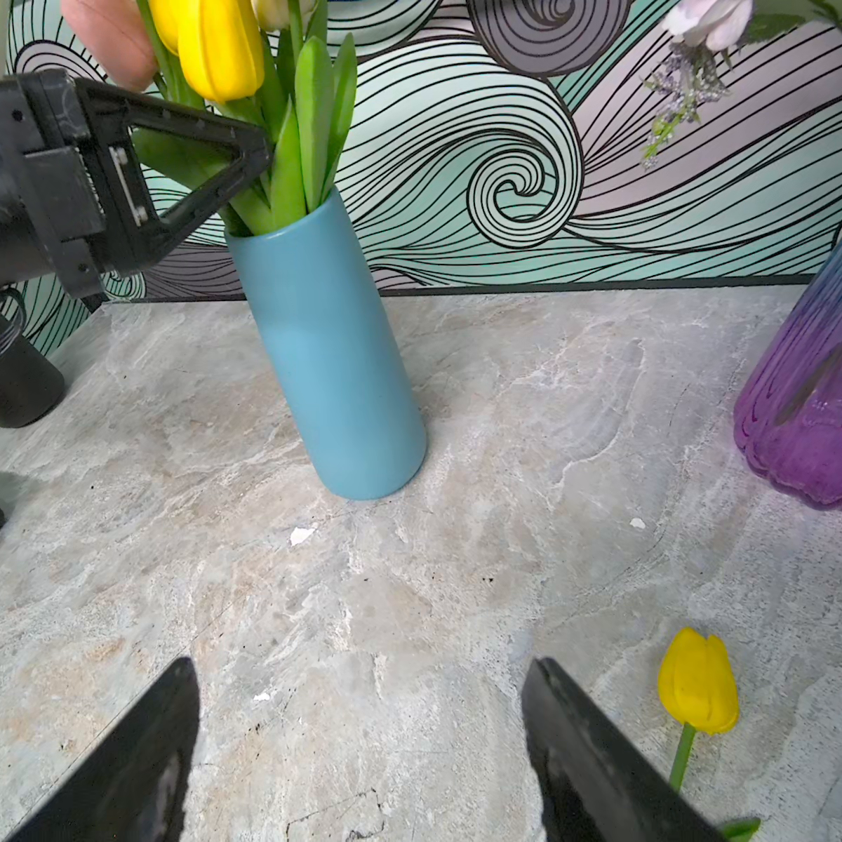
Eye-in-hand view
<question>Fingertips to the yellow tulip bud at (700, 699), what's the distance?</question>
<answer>23.9 cm</answer>
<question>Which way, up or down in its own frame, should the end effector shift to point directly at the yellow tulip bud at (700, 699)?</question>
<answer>Down</answer>
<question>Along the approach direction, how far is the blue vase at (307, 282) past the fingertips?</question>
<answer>20.9 cm</answer>
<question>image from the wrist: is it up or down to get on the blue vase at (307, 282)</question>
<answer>Up</answer>
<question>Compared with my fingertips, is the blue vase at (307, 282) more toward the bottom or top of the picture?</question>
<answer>Top</answer>
